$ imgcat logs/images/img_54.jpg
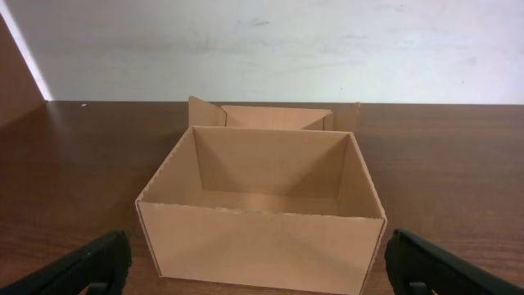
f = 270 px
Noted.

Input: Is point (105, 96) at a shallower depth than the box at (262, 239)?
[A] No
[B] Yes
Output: A
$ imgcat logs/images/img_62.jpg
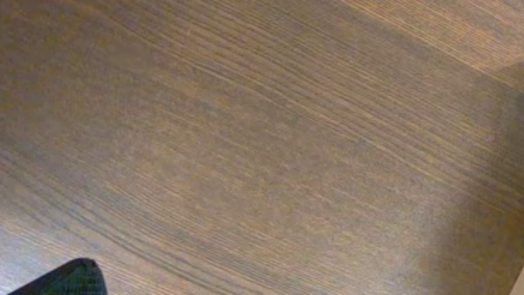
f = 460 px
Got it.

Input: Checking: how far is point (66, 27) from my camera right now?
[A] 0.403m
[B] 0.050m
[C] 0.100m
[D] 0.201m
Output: A
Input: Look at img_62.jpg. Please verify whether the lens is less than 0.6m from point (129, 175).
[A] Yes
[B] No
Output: A
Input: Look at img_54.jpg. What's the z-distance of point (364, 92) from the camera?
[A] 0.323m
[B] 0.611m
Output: B
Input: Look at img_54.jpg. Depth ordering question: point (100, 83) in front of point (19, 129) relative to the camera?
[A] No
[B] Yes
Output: A
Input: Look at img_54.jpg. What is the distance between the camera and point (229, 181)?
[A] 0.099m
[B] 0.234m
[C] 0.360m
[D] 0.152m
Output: C
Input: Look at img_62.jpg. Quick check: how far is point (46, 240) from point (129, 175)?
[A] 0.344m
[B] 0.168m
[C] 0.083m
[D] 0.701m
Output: C
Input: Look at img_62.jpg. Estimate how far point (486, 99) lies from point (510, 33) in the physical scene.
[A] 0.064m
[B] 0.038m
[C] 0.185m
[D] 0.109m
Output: A
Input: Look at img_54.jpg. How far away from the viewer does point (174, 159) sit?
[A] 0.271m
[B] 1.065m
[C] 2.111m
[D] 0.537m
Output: A
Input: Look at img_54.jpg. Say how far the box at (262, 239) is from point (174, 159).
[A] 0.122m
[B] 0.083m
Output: A
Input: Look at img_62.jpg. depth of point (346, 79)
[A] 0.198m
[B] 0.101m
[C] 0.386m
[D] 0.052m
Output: C
